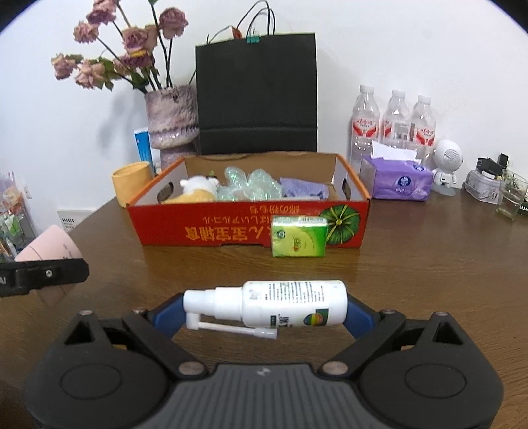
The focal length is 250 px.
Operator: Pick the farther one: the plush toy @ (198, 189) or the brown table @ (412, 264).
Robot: plush toy
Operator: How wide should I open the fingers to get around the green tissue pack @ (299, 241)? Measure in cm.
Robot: 6.5
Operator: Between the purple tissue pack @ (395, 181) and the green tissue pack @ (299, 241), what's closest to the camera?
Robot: green tissue pack
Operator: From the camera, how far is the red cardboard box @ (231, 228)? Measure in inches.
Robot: 12.2
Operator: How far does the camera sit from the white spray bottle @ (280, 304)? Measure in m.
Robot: 0.119
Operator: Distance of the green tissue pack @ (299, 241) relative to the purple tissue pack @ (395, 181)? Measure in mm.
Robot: 267
